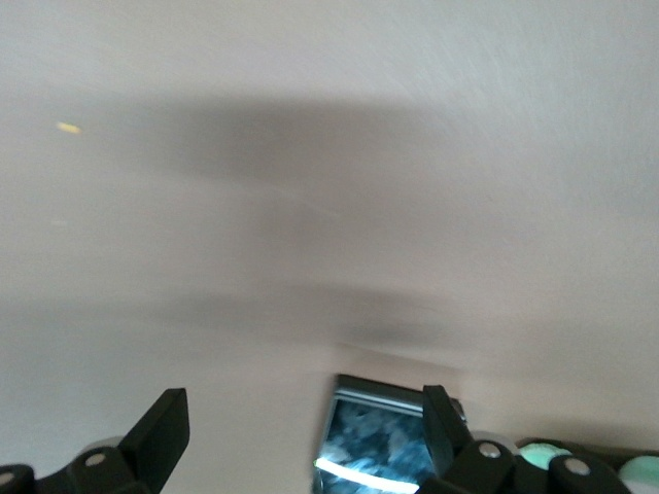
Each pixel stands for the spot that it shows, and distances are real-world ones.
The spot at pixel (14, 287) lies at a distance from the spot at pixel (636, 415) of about 0.346 m.
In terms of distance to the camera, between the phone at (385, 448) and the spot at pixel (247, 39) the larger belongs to the phone at (385, 448).
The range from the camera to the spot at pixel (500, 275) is 0.192 m.
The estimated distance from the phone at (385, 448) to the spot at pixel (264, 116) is 0.189 m.
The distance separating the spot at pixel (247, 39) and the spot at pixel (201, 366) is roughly 0.171 m.
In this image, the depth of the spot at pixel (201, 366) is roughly 0.227 m.
